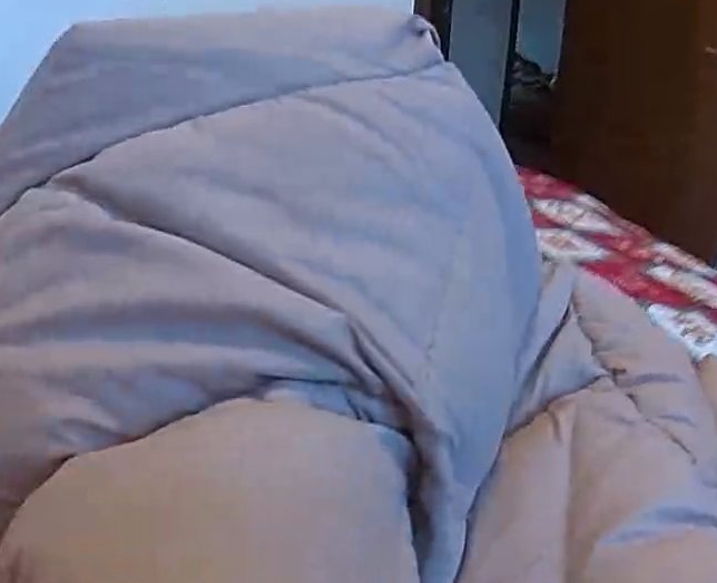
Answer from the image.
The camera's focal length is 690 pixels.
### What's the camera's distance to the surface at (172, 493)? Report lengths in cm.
7.2

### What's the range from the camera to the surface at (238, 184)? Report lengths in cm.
9.4

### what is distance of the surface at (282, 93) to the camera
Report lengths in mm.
104

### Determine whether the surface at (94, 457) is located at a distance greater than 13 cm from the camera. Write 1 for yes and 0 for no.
0

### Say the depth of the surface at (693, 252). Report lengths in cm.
222.2

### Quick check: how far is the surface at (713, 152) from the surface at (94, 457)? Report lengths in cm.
244.2

